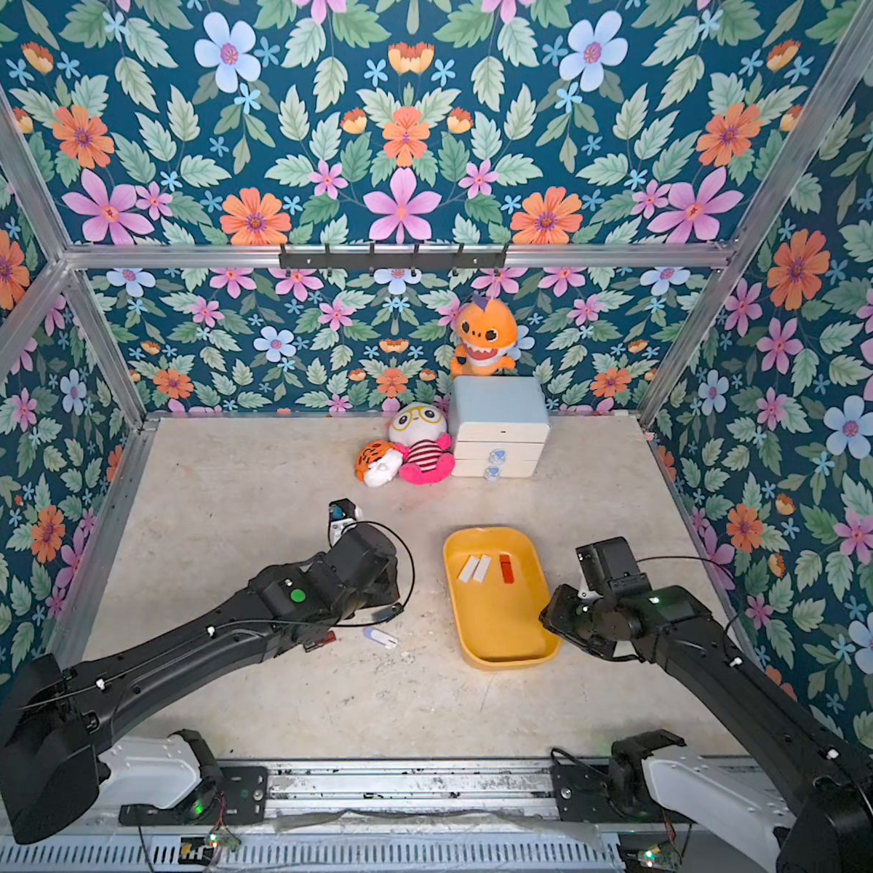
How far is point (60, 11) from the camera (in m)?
0.70
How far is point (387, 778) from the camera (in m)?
0.77
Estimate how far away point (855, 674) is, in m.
0.75
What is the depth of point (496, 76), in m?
0.75
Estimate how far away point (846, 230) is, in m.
0.76
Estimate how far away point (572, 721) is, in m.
0.82
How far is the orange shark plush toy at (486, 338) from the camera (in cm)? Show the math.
Edges: (457, 338), (514, 338)
True span ~ 10.6 cm
Apparent span = 514 - 457 = 57 px
Focal length ~ 530 px
Distance from the camera = focal length * true span / apparent span = 530 * 10.6 / 57 = 98.6 cm
